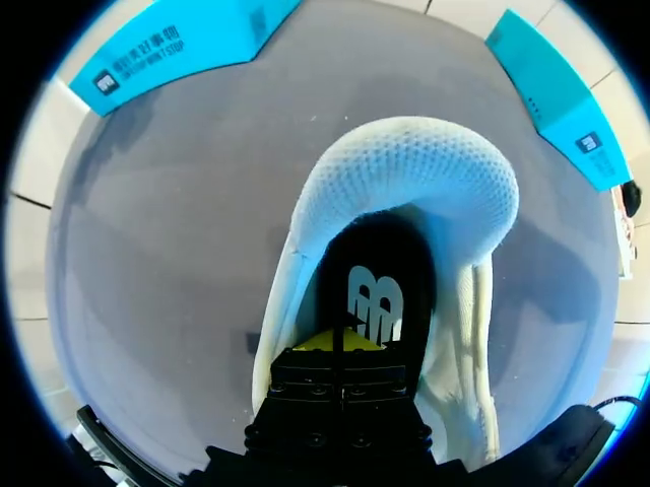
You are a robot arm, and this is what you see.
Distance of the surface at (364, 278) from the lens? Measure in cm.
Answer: Roughly 11.0 cm.
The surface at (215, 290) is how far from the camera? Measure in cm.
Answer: Around 13.4 cm.
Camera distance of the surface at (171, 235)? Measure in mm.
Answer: It's about 135 mm away.
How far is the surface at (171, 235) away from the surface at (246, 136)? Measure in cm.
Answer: approx 10.3 cm
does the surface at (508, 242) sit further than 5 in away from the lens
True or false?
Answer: True.
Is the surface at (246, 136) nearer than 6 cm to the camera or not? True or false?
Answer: False.
